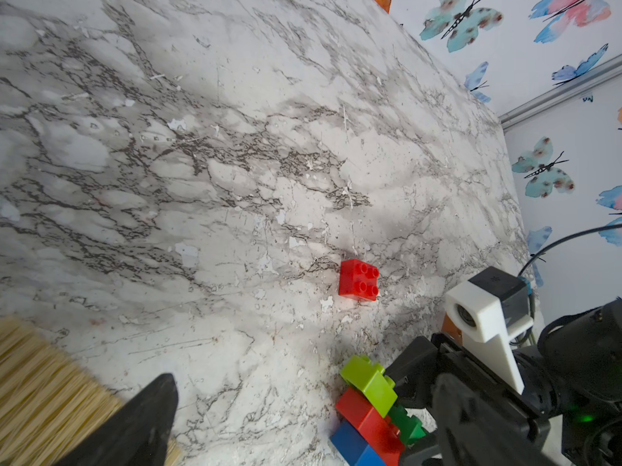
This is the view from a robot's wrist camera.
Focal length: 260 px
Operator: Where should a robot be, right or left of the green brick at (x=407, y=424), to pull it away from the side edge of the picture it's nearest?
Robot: Left.
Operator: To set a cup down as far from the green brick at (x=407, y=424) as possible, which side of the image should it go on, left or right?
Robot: Left.
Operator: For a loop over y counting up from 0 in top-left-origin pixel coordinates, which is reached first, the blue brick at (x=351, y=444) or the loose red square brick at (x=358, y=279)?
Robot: The loose red square brick.
